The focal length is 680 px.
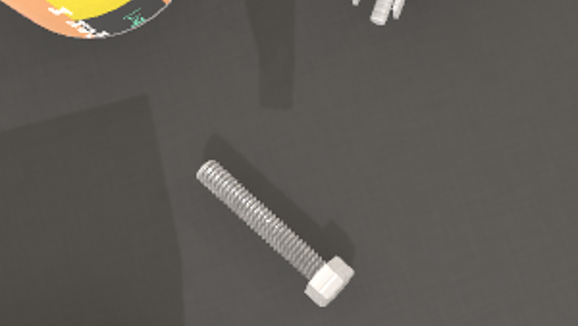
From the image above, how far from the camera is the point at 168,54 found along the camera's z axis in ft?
0.757

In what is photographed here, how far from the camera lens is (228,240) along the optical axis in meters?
0.216

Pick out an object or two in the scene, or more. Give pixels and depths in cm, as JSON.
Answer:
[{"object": "bolt", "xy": [278, 236], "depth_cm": 20.3}]

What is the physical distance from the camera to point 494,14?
21.1cm

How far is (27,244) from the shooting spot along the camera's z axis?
22.9 centimetres
